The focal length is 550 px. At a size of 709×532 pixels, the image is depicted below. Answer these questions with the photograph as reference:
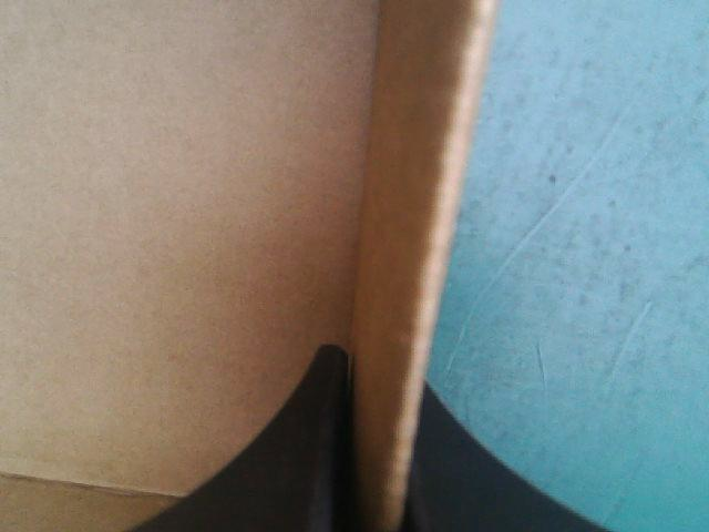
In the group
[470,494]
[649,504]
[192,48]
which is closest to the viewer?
[470,494]

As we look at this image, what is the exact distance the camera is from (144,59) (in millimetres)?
155

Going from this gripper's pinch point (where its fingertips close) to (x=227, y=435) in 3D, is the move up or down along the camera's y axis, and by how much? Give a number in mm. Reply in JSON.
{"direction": "down", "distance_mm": 27}

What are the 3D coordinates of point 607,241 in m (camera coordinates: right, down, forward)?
(0.076, 0.000, 0.166)

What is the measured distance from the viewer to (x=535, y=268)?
16.8cm

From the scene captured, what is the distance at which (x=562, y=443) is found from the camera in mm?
175

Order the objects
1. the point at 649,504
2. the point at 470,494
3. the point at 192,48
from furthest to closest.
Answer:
the point at 649,504 > the point at 192,48 > the point at 470,494

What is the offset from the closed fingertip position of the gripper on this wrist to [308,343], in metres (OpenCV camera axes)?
(-0.015, -0.002, 0.040)

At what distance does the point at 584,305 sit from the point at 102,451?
0.509 feet

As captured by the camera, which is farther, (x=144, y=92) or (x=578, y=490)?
(x=578, y=490)

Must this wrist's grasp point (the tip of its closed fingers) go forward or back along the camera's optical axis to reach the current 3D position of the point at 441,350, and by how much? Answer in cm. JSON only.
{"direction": "forward", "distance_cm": 4.9}

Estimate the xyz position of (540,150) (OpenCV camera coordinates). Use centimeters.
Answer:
(5.5, -2.7, 16.2)

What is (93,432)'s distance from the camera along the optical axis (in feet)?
0.56

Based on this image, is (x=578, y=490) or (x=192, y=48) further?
(x=578, y=490)

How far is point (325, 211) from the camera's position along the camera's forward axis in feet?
0.52

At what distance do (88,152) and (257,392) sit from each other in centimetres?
8.6

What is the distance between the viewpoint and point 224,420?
16.7cm

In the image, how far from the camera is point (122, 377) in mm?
166

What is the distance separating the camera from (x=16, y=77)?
156 millimetres

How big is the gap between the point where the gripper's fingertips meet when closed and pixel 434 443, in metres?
0.04

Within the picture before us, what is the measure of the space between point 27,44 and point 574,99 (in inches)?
6.15

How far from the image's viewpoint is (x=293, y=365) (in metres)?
0.16

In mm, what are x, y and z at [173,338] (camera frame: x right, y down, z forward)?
(-54, 29, 164)

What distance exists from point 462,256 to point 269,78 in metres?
0.08

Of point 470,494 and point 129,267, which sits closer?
point 470,494

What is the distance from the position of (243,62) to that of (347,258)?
0.205ft

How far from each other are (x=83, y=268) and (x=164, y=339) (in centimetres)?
3.1
